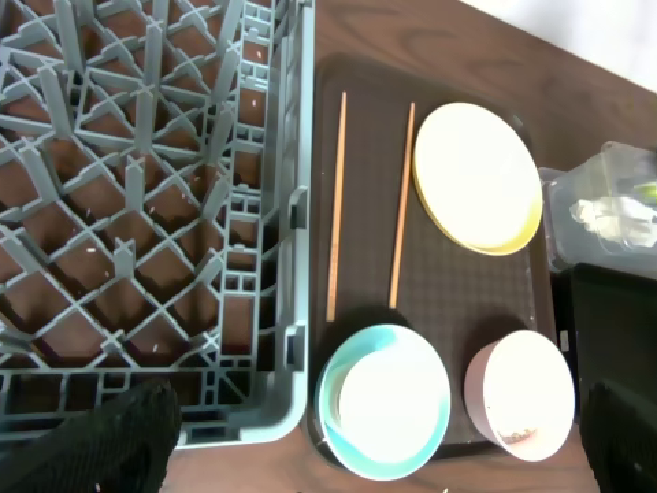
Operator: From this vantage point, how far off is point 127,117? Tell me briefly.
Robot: Maybe 14.8 inches.
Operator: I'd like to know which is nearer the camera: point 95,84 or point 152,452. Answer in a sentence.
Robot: Point 152,452 is nearer.
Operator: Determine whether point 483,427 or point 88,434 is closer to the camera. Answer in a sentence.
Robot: I'd say point 88,434.
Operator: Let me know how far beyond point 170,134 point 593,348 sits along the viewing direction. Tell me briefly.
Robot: About 5.4 inches.
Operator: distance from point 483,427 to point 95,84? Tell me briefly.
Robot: 17.7 inches or so.
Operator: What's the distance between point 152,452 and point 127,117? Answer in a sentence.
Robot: I'd say 13.4 inches.
